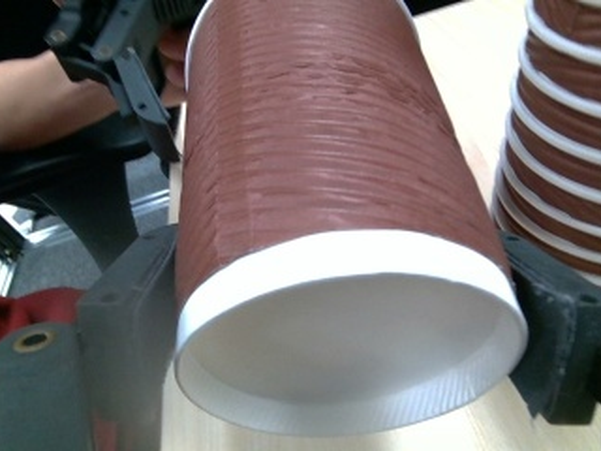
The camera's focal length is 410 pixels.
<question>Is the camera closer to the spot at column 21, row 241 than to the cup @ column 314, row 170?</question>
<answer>No.</answer>
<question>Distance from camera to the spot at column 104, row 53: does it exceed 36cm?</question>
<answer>No.</answer>
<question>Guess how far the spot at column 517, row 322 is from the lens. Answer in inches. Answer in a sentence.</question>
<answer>The distance between the lens and the spot at column 517, row 322 is 2.6in.</answer>
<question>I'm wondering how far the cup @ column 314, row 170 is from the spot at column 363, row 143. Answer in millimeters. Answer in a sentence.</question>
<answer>Measured point to point, the spot at column 363, row 143 and the cup @ column 314, row 170 are 10mm apart.</answer>
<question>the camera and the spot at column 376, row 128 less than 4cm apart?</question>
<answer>No.</answer>
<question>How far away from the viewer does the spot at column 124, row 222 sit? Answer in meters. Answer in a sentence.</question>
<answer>Along the camera's viewing axis, the spot at column 124, row 222 is 0.487m out.</answer>
